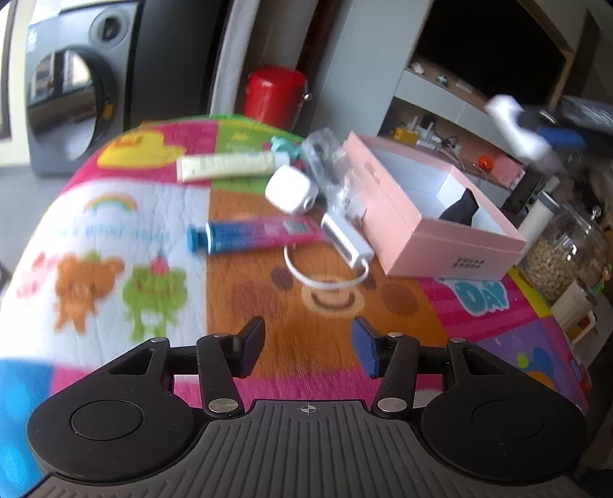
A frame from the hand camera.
Which one's further back, the colourful play mat at (161, 215) or the spot at (82, 332)?
A: the colourful play mat at (161, 215) B: the spot at (82, 332)

A

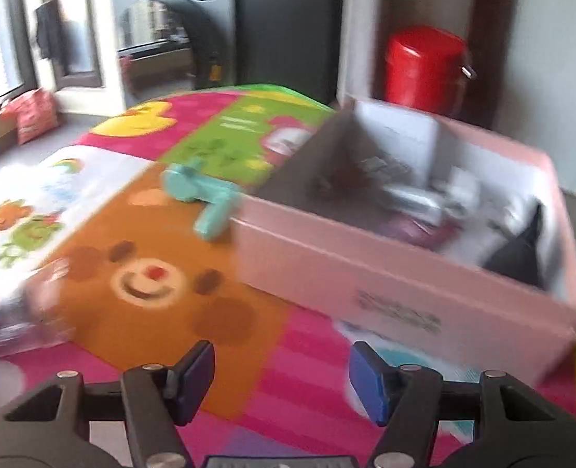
Which one's further back, the spot at (95, 89) or the pink box at (406, 270)?
A: the spot at (95, 89) B: the pink box at (406, 270)

A

